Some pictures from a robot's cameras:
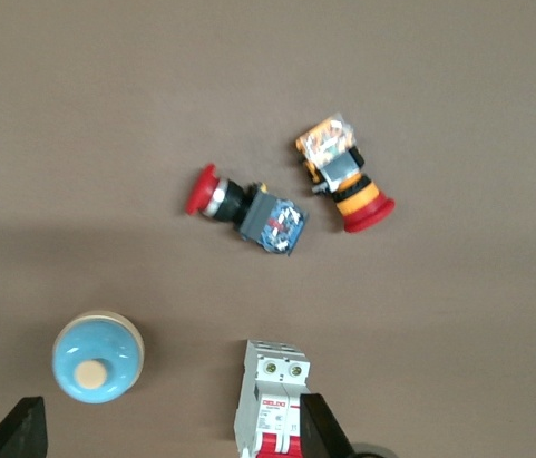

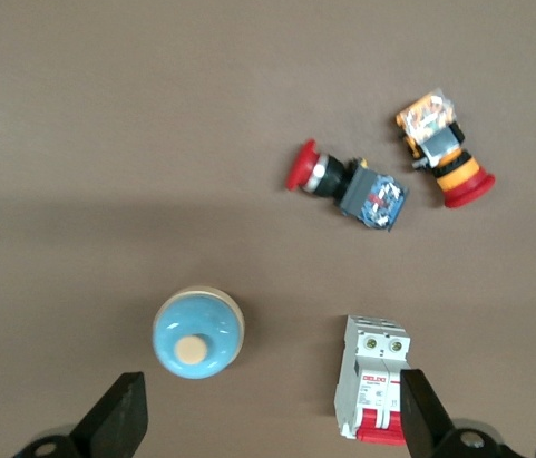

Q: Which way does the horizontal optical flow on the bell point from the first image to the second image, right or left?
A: right
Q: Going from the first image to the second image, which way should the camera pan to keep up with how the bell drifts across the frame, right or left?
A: right
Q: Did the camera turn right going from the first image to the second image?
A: no
